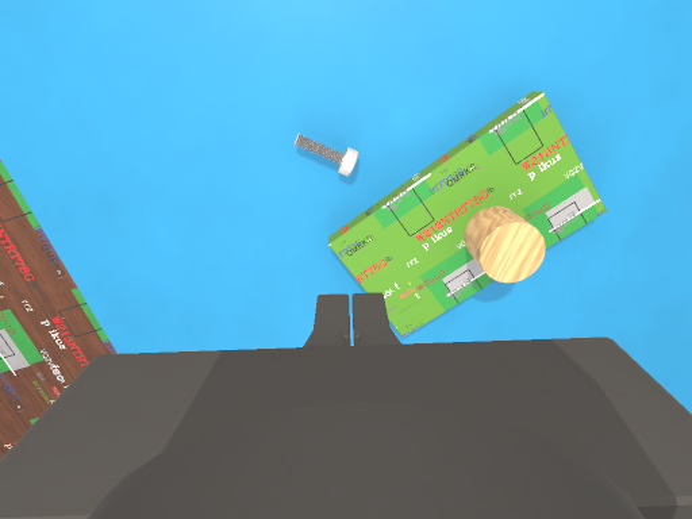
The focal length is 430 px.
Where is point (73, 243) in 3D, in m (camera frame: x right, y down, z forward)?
(-0.215, -0.012, 0.343)

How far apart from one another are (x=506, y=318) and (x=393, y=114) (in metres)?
0.194

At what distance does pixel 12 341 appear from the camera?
134.2cm

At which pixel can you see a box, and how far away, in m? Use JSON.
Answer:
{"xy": [449, 193], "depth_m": 0.309}

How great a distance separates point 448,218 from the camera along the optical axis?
0.316 m

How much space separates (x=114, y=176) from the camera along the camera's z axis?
0.323m

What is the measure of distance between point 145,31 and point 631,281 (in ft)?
1.351

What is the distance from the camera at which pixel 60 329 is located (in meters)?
1.327

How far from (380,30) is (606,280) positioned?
0.265 meters

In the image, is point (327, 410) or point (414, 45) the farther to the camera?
point (414, 45)

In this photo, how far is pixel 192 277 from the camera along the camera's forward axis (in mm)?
354

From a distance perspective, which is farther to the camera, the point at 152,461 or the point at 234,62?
the point at 234,62

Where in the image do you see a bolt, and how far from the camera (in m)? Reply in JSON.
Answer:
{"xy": [330, 153], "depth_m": 0.306}

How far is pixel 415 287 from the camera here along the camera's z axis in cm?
33.6

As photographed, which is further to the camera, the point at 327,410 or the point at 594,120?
the point at 594,120

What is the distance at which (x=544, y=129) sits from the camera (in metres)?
0.293

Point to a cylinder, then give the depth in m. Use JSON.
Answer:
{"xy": [504, 243], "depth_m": 0.280}

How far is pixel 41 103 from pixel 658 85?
1.416ft

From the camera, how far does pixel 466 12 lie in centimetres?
28.5

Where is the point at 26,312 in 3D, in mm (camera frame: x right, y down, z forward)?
(-961, 160, 1306)
